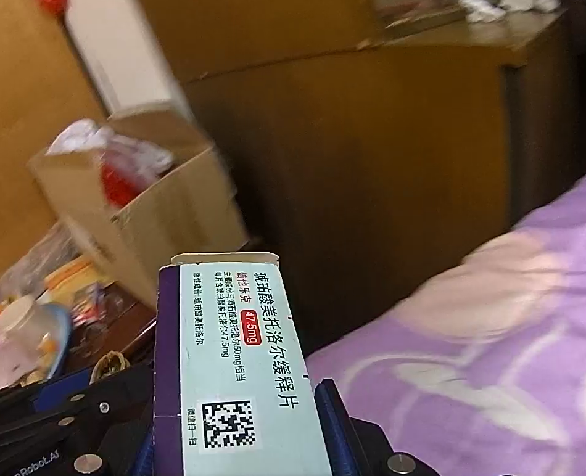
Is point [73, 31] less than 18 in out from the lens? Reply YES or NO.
NO.
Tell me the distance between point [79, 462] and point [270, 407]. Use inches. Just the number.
2.0
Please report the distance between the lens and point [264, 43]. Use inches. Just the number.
17.5
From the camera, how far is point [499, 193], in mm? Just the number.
354
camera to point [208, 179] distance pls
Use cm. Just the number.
52.3
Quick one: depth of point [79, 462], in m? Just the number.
0.064
